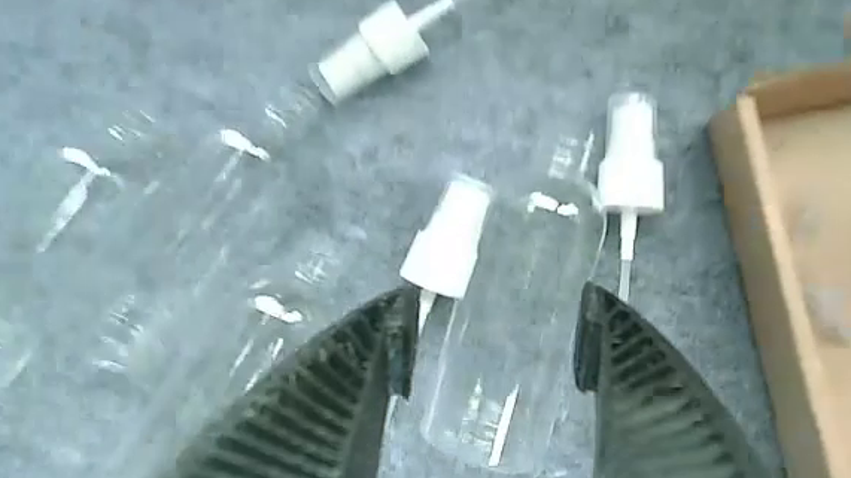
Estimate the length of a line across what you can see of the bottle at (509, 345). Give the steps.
Physical size ≈ 12.1 cm
Edge pixels: (478, 466), (564, 139)
Size in the image = √((564 - 478)² + (466 - 139)²) = 338 px
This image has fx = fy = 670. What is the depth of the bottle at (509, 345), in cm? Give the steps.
Distance from the camera = focal length × physical size / size in the image = 670 × 12.1 / 338 = 24.0 cm
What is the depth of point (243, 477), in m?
0.078
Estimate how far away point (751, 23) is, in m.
0.253
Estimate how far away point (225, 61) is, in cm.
26.6
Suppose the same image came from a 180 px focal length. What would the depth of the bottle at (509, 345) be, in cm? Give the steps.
Distance from the camera = focal length × physical size / size in the image = 180 × 12.1 / 338 = 6.4 cm
